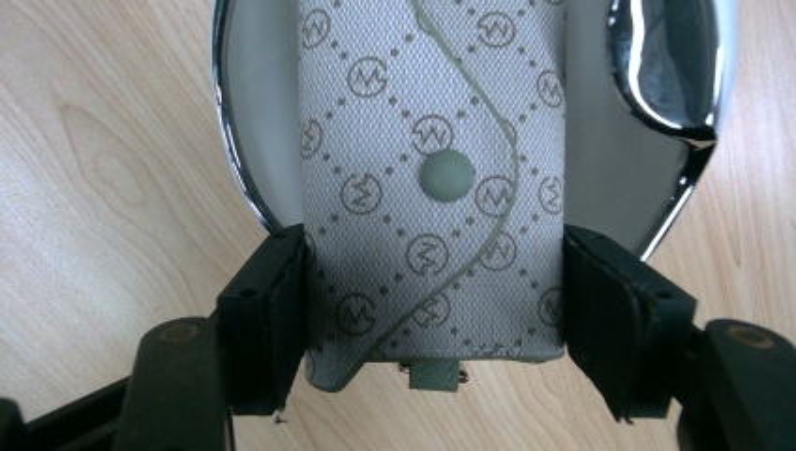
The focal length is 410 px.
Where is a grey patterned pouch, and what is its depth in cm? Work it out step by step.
Position in the image: (432, 188)
Edges: (305, 195), (562, 195)
Apparent span = 562 - 305 = 257 px
Physical span: about 4.9 cm
Distance from the camera = focal length * physical span / apparent span = 410 * 4.9 / 257 = 7.8 cm
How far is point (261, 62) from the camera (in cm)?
10.2
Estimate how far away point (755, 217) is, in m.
0.26
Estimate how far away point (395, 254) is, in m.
0.07
